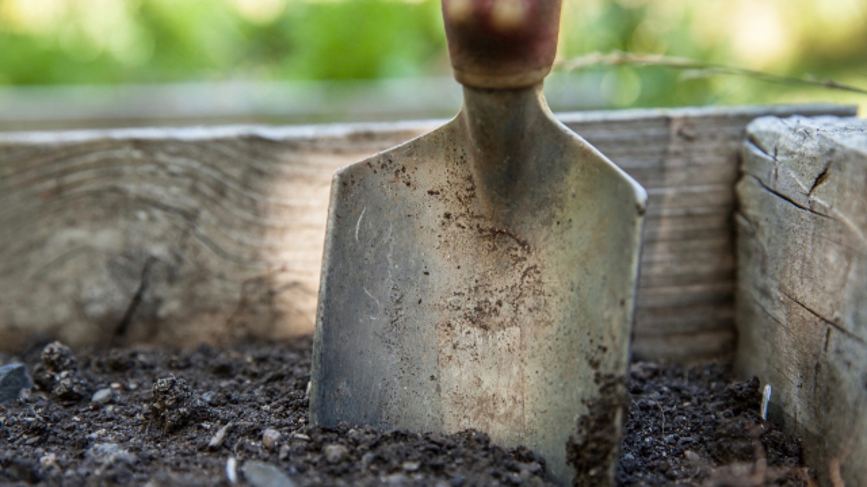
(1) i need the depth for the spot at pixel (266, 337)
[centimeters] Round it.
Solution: Approximately 38 centimeters.
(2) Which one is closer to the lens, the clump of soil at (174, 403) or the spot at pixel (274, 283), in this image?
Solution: The clump of soil at (174, 403).
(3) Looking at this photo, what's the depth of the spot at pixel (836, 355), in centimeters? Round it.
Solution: Approximately 28 centimeters.
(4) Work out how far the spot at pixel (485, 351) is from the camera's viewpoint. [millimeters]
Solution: Approximately 304 millimeters.
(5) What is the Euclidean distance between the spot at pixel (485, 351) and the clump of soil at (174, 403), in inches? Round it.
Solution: Approximately 3 inches.
